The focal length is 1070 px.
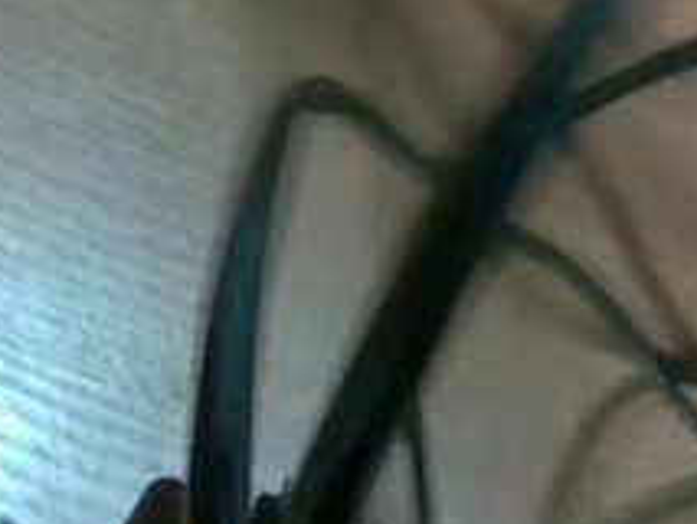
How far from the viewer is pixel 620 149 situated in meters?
0.245

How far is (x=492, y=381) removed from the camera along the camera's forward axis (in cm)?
25.3

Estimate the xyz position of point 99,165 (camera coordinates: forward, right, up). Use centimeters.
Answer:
(23.0, -5.5, 2.1)

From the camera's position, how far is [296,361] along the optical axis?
9.62 inches

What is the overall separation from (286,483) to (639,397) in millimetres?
85

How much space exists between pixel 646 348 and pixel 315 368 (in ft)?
0.253

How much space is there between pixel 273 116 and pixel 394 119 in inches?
1.06

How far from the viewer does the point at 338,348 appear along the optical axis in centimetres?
24.5

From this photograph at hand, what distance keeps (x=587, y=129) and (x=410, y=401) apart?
73mm

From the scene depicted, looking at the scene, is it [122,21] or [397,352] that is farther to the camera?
[397,352]

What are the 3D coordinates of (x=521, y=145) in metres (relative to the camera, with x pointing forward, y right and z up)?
(0.242, 0.038, 0.026)

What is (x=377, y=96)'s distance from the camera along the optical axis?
235mm

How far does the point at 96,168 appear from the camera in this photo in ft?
0.756

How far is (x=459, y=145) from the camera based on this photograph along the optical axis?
9.46 inches

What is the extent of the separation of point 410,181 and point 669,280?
0.065 meters

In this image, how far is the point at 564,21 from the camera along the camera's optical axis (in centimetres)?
23.8

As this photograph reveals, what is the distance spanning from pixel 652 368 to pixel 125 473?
124 mm

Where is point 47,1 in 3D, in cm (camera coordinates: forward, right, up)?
(22.1, -6.5, 5.6)

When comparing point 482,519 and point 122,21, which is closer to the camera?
point 122,21

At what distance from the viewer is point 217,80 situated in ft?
0.754
